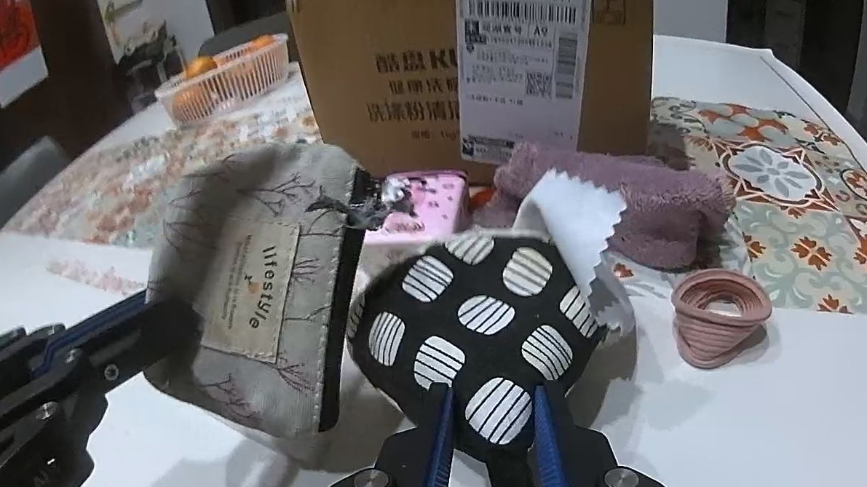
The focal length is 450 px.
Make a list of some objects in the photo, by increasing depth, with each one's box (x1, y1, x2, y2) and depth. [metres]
- white cloth: [513, 170, 635, 334], 0.141 m
- pink coiled hair tie: [672, 269, 772, 368], 0.170 m
- purple towel: [474, 143, 734, 269], 0.198 m
- pink box: [362, 170, 468, 274], 0.244 m
- pink plastic basket: [156, 34, 290, 124], 0.564 m
- gray chair: [198, 12, 298, 60], 0.788 m

